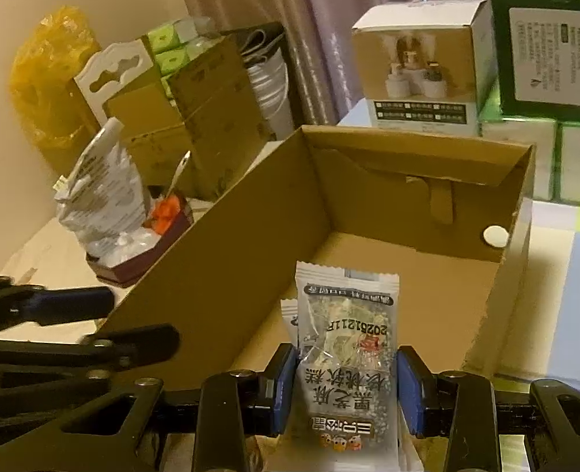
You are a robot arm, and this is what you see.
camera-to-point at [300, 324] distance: 14.2 cm
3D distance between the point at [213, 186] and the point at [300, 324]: 109.6 cm
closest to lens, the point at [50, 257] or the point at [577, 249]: The point at [577, 249]
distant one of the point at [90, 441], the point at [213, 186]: The point at [213, 186]
